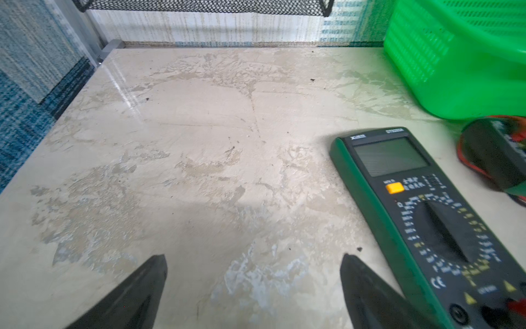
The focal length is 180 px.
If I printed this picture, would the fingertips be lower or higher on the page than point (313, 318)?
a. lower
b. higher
b. higher

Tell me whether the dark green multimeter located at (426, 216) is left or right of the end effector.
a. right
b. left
a. right

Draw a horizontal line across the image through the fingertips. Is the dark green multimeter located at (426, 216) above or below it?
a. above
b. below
a. above

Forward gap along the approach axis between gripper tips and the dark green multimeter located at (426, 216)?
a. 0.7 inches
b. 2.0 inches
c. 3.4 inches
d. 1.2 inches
b. 2.0 inches

